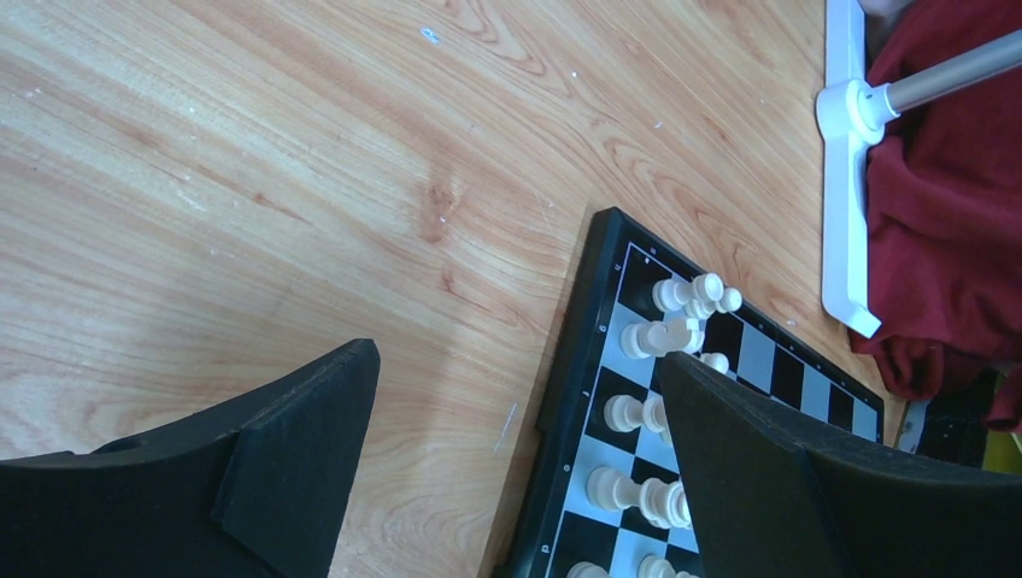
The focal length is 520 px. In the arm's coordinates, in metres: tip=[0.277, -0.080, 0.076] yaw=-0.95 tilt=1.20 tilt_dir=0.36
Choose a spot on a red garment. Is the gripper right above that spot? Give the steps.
Red garment: at (945, 161)
Where the gripper would land: (423, 376)
Gap right in the image ≈ 0.402 m
Gap up in the image ≈ 0.192 m
Image right, in the arm's axes = (cos(yaw), sin(yaw)) = (cos(-0.95), sin(-0.95)) = (0.582, -0.813)
Image up, in the arm's axes = (-sin(yaw), cos(yaw)) = (0.813, 0.582)
Move = gap right × image right + gap up × image up = 0.402 × (0.582, -0.813) + 0.192 × (0.813, 0.582) = (0.390, -0.215) m
Target = tip + move = (0.277, -0.080) + (0.390, -0.215) = (0.667, -0.295) m
Distance to move = √(0.390² + (-0.215)²) = 0.445 m
Lined up (within 0.02 m)? 0.445 ≥ 0.02, so no
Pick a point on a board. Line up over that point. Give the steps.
Board: at (569, 532)
Where the gripper would land: (423, 376)
Gap right in the image ≈ 0.060 m
Gap up in the image ≈ -0.060 m
Image right, in the arm's axes = (cos(yaw), sin(yaw)) = (cos(-0.95), sin(-0.95)) = (0.582, -0.813)
Image up, in the arm's axes = (-sin(yaw), cos(yaw)) = (0.813, 0.582)
Move = gap right × image right + gap up × image up = 0.060 × (0.582, -0.813) + (-0.060) × (0.813, 0.582) = (-0.014, -0.084) m
Target = tip + move = (0.277, -0.080) + (-0.014, -0.084) = (0.263, -0.164) m
Distance to move = √((-0.014)² + (-0.084)²) = 0.085 m
Lined up before moving (within 0.02 m)? 0.085 ≥ 0.02, so no
